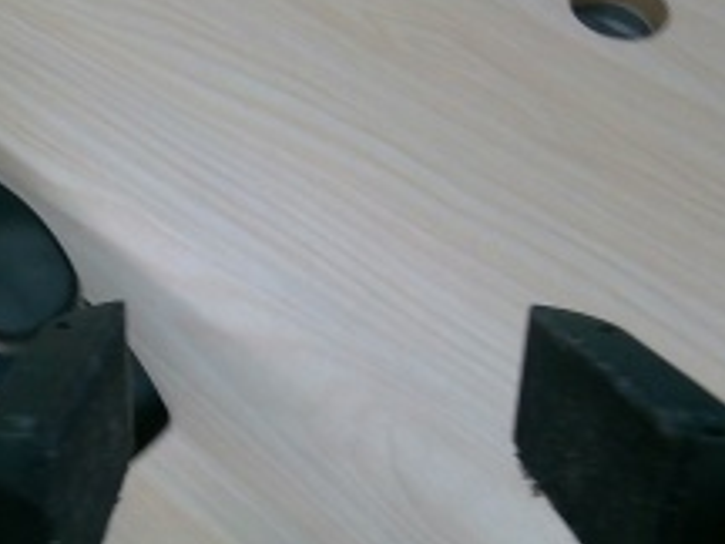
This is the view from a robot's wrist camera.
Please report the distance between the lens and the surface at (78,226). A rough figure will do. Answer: 30 cm.
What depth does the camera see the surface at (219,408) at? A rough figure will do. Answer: 26 cm.
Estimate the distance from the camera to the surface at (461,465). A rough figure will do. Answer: 26 cm.
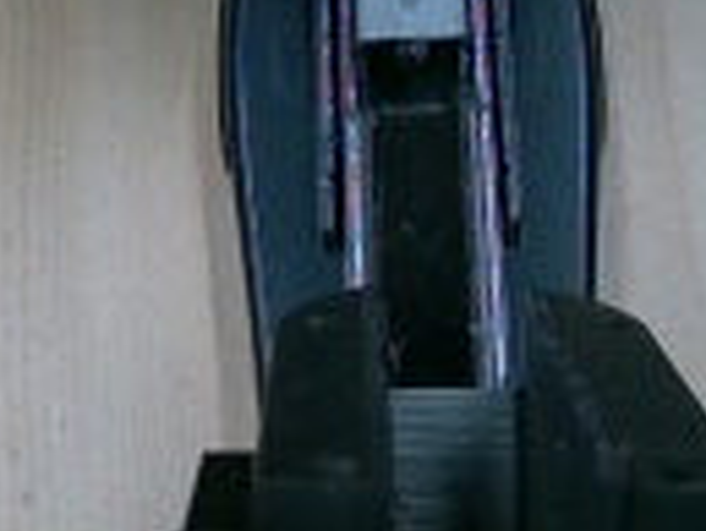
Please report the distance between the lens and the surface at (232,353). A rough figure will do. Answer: 17 cm.
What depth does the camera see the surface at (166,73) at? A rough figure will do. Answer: 18 cm.
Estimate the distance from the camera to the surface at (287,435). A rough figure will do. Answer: 8 cm.
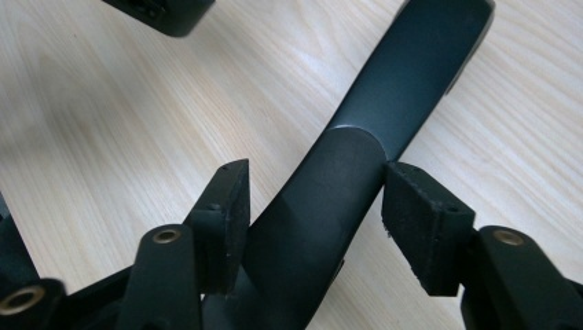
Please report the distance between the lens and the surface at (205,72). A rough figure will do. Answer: 22 cm.
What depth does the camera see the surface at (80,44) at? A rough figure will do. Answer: 24 cm.
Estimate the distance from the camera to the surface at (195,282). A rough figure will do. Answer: 6 cm.
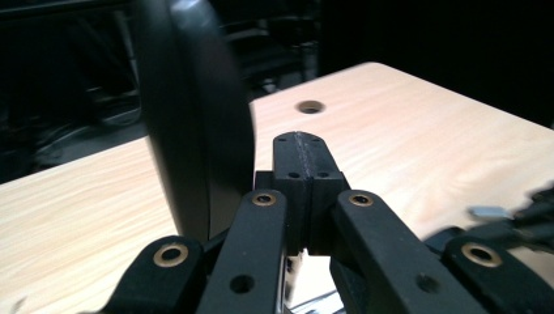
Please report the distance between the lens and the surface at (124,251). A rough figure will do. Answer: 30 cm.
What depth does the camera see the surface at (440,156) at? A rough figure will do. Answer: 39 cm.
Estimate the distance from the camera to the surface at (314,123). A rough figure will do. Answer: 47 cm.
